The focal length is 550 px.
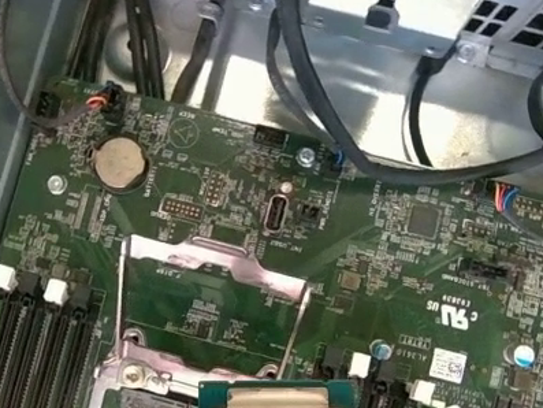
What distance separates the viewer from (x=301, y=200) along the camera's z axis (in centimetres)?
21.8

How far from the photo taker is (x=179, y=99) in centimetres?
23.6

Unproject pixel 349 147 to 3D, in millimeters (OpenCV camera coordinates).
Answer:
(27, -19, 193)

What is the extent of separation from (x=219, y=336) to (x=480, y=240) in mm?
111

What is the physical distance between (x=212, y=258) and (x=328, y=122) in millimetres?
71

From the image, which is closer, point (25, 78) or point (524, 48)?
point (25, 78)

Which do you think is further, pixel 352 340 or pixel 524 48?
pixel 524 48

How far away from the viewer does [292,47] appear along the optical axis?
164 mm

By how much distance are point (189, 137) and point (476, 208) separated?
11.9 cm

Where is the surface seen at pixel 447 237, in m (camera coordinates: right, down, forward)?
(0.070, 0.014, 0.219)

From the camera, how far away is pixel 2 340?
0.203m

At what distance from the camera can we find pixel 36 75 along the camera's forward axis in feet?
0.708

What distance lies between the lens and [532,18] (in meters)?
0.219

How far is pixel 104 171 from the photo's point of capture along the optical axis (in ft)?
0.698

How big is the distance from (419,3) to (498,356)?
139mm

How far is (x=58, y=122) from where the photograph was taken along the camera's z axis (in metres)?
0.209

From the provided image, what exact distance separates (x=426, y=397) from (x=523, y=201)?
8.9 centimetres

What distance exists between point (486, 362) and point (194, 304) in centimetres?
11.7

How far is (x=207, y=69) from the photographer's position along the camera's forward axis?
0.794 ft

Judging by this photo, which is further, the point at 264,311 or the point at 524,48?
the point at 524,48

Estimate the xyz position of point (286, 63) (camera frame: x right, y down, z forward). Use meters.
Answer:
(0.006, -0.060, 0.242)
